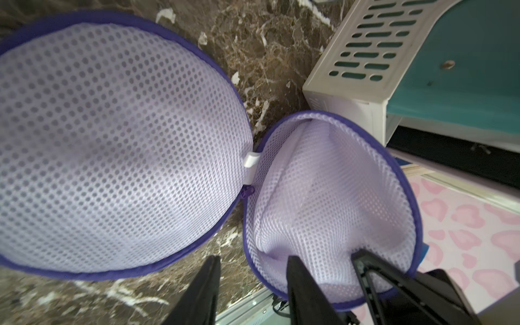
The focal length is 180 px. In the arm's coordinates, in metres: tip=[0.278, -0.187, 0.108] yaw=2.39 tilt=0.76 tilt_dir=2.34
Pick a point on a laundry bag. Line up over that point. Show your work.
Laundry bag: pixel (130, 166)
Where the gripper would land: (190, 197)
Offset right in the picture ≈ -0.029 m
Offset up in the picture ≈ 0.035 m
Picture right, in the arm's axes = (cos(yaw), sin(yaw)) = (cos(2.39), sin(2.39)) = (-0.731, 0.683)
Picture up, in the arm's axes = (-sin(yaw), cos(yaw)) = (-0.683, -0.731)
Move = offset right × picture right + offset up × picture up = -0.029 × (-0.731, 0.683) + 0.035 × (-0.683, -0.731) = (-0.003, -0.045) m
New position = tip + move = (0.278, -0.187) + (-0.003, -0.045) = (0.275, -0.232) m
Distance to move = √((-0.003)² + (-0.045)²) = 0.045 m
Lined up before the move (within 0.02 m)? 0.045 ≥ 0.02, so no
